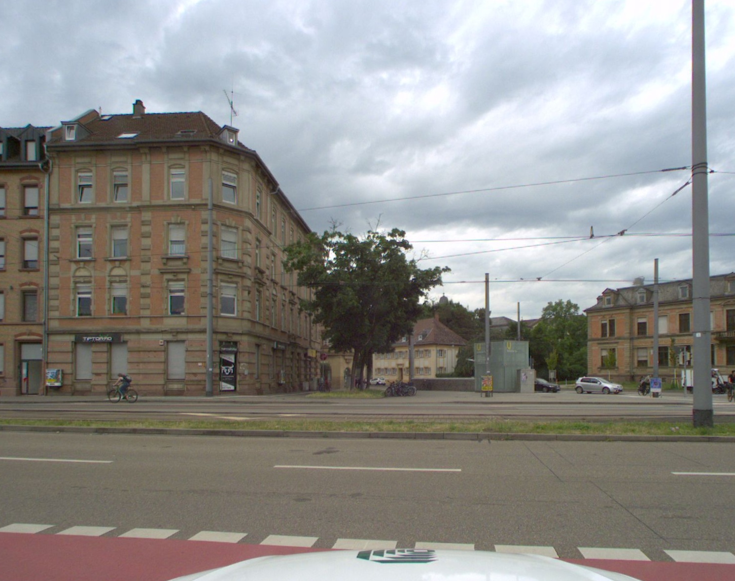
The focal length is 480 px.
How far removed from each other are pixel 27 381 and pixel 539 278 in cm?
3173

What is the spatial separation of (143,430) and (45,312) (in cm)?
2421

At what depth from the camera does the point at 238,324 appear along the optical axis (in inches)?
1205

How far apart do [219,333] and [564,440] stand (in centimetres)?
2428

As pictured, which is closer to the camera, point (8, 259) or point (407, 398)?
point (407, 398)

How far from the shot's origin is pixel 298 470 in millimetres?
6910

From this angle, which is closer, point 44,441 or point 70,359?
point 44,441

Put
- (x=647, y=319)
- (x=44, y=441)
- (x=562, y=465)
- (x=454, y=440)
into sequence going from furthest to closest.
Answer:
(x=647, y=319) > (x=44, y=441) > (x=454, y=440) > (x=562, y=465)

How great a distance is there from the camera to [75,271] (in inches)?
1224

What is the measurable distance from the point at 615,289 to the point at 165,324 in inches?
2437

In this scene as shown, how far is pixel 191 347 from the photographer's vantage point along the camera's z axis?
2933 cm

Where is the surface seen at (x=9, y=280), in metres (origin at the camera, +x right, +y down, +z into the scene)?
(-22.36, -0.43, 31.50)

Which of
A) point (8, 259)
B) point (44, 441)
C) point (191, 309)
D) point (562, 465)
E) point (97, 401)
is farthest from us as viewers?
point (8, 259)

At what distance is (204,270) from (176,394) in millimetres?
7642

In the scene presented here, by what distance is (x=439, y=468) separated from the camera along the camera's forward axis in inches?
268

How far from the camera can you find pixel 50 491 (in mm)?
6111

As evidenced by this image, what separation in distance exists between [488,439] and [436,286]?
22.5 meters

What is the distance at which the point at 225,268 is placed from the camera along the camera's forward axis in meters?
30.7

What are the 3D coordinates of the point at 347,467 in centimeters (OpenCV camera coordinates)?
(-31, 271, 713)

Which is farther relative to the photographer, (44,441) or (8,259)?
(8,259)

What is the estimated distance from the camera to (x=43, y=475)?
283 inches

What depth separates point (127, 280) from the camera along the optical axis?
3067cm

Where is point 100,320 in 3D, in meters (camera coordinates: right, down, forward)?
(-16.44, 1.97, 30.42)
